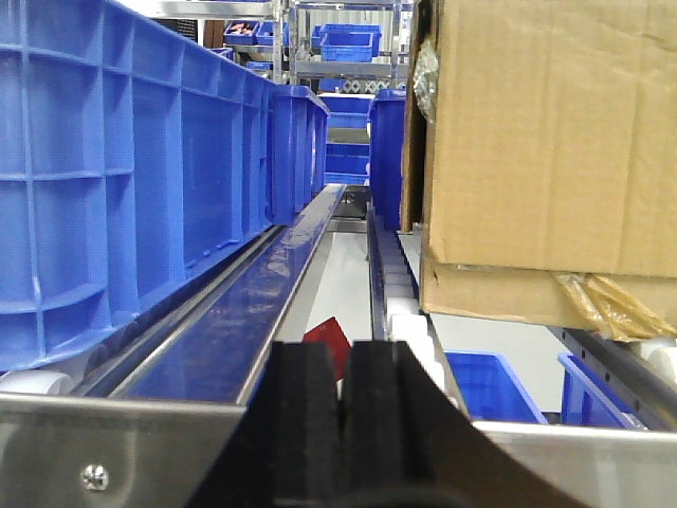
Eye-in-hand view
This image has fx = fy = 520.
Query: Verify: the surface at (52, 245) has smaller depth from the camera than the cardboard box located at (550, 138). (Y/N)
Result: Y.
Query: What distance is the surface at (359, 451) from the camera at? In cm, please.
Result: Approx. 7.8 cm.
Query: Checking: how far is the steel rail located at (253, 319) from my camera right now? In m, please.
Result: Approx. 0.280 m.
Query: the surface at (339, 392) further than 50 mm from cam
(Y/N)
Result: Y.
